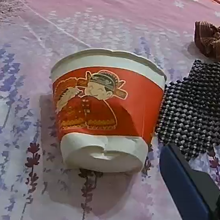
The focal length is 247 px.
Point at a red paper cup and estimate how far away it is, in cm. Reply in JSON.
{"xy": [107, 112], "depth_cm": 15.6}
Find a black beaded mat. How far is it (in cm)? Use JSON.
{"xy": [201, 106], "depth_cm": 21.0}
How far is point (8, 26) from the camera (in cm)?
29.7
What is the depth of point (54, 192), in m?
0.151
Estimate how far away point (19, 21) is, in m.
0.306
